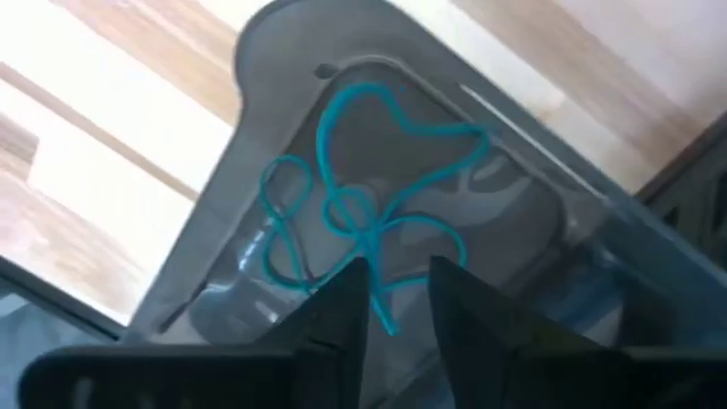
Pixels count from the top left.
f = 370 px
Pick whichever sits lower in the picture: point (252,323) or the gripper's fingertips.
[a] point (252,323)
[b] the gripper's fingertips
a
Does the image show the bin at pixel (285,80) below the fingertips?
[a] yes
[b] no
b
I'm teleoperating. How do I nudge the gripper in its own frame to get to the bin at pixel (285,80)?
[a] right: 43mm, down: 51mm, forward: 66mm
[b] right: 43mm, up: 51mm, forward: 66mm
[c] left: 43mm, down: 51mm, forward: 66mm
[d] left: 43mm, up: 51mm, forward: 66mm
d
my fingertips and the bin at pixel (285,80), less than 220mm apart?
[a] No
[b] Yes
b
